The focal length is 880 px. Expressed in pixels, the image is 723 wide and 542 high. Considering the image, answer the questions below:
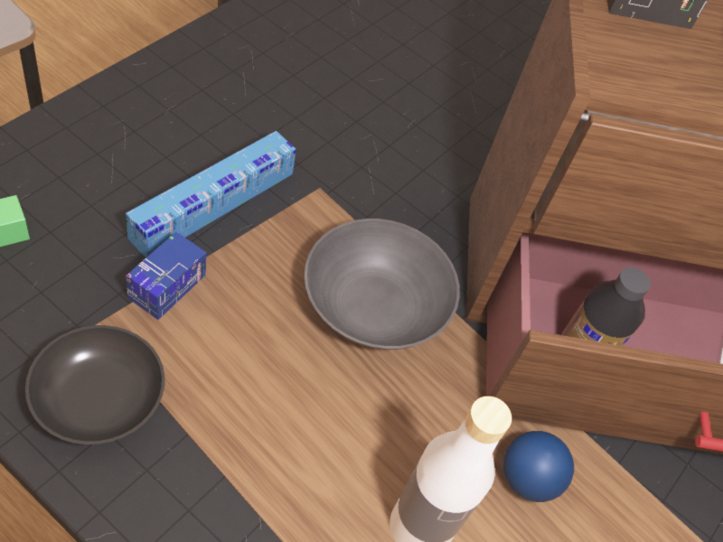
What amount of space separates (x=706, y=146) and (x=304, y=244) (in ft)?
1.466

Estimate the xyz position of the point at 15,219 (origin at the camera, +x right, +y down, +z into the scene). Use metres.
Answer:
(-0.355, -0.052, 0.905)

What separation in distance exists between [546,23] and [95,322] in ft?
1.749

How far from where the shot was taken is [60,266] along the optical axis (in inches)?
36.31

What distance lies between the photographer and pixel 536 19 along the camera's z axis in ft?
4.283

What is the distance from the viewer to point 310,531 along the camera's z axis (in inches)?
31.53

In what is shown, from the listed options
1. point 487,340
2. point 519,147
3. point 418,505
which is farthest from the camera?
point 487,340

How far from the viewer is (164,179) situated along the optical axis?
3.323 ft

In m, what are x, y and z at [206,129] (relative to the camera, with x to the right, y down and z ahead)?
(-0.188, -0.172, 1.068)

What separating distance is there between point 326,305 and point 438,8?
1.863 feet

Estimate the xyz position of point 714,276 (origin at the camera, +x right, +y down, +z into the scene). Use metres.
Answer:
(0.385, 0.006, 0.961)

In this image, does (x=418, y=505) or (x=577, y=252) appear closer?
(x=418, y=505)

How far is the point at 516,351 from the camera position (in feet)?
2.645

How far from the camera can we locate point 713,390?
806mm

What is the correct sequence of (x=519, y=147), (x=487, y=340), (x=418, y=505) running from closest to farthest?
(x=418, y=505) < (x=519, y=147) < (x=487, y=340)

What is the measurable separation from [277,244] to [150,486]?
306mm

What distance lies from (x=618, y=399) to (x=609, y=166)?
0.233m

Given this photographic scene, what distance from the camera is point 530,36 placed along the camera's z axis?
1.279 meters

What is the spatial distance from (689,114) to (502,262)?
9.43 inches

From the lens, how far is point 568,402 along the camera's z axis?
0.849m

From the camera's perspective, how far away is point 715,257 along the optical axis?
0.822m

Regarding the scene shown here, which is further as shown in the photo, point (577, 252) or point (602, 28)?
point (577, 252)

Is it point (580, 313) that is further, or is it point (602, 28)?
point (580, 313)
